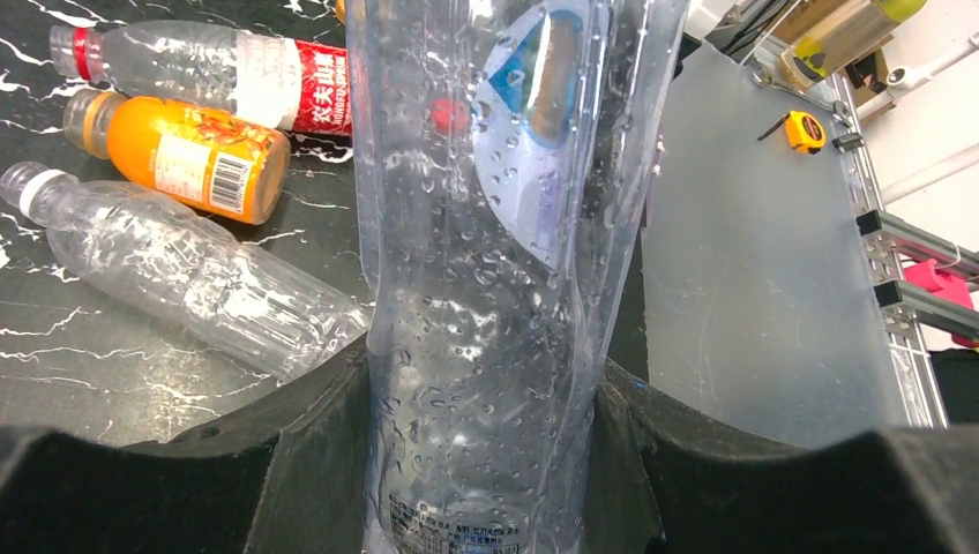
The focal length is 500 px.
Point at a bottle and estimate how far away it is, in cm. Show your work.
Location: (154, 254)
Endpoints: (152, 314), (200, 217)
Size in pixels = sqrt((200 - 152)**2 + (314 - 217)**2) = 108 px
Actual size ~ 6.7 cm
Distance from the camera = focal length * actual size / size in pixels = 500 * 6.7 / 108 = 31.0 cm
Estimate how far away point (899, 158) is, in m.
2.050
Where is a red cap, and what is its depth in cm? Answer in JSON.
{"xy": [450, 114], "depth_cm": 7.6}
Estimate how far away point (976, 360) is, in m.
0.763
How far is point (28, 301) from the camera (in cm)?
27.9
